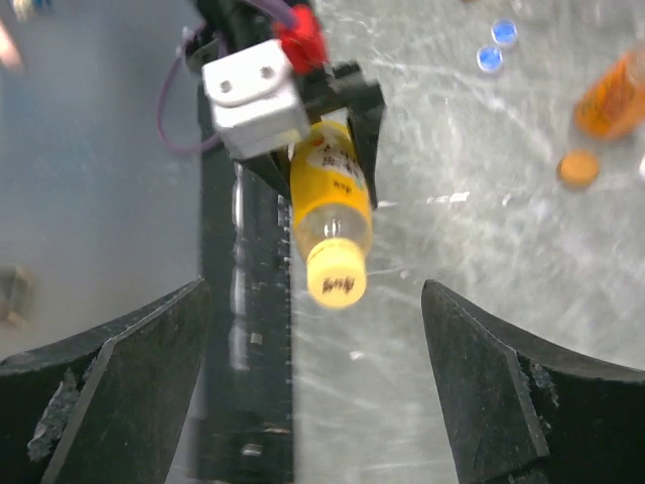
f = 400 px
If you listed the objects in the order a Hebrew reader scans a line, which comes first, the small round yellow screw cap seen at (578,168) or the yellow bottle seen at (330,197)?
the small round yellow screw cap
Reading the scene right to left like a line of text, which comes first, the yellow bottle seen at (330,197) or the small round yellow screw cap seen at (578,168)?
the small round yellow screw cap
If someone denied that the small round yellow screw cap seen at (578,168) is nearer the camera than the yellow bottle seen at (330,197), would they be wrong or right?
right
